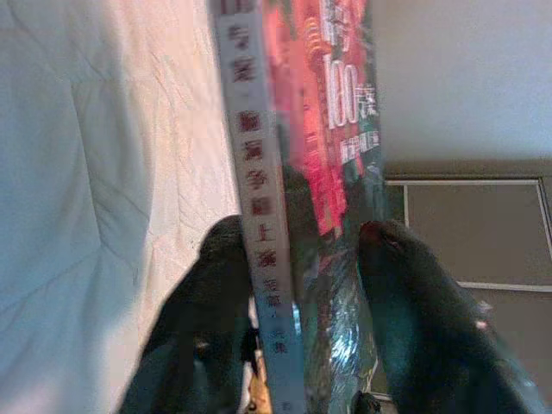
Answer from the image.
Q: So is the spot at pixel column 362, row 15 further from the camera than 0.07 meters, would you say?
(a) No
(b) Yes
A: (b)
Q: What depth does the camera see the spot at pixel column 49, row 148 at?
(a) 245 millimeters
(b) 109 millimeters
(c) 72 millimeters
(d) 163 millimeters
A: (d)
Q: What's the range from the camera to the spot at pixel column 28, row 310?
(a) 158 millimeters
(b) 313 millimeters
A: (a)
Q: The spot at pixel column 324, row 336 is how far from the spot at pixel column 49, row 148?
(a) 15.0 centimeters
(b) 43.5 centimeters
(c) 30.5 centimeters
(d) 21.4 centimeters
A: (a)
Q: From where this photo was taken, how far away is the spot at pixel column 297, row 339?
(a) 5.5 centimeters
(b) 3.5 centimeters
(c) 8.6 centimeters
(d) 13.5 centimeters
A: (c)
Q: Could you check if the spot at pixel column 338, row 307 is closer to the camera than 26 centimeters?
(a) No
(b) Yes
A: (b)
